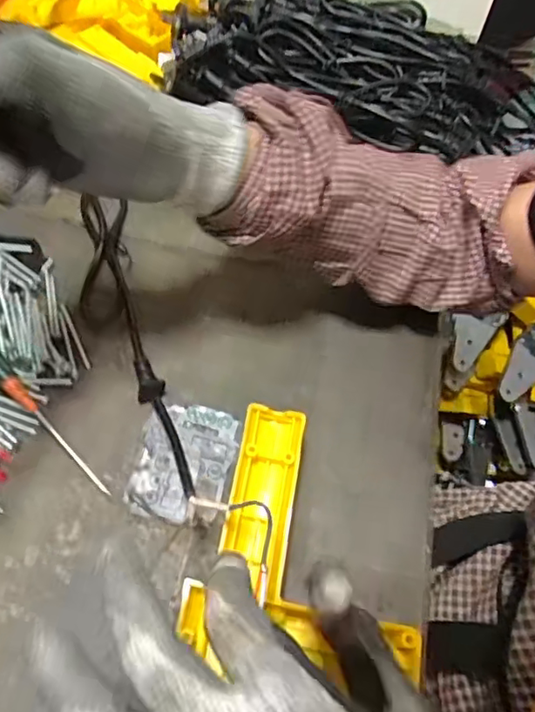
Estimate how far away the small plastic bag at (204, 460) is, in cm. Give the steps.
Edge pixels: (201, 405), (167, 523)
Real span ≈ 7.5 cm
Span in the image = √((201 - 167)² + (523 - 405)²) = 123 px
Focal length ≈ 580 px
Depth = focal length × real span / span in the image = 580 × 7.5 / 123 = 35.4 cm
